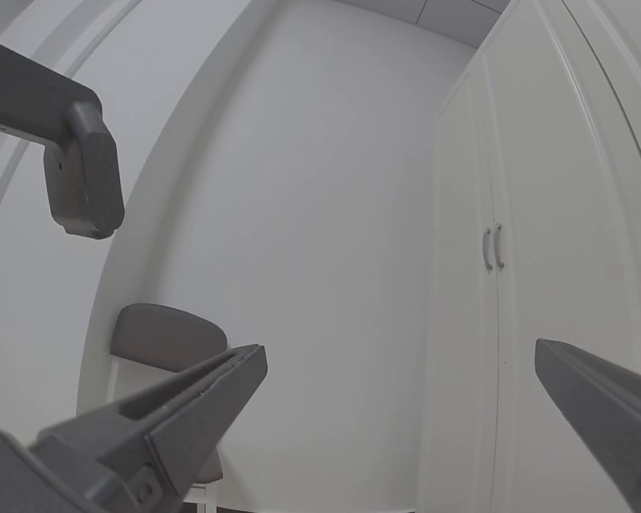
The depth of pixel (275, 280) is 117 centimeters.
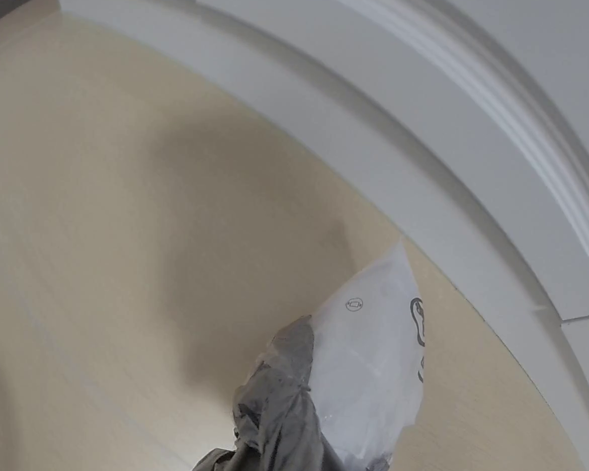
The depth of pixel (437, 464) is 16 centimeters.
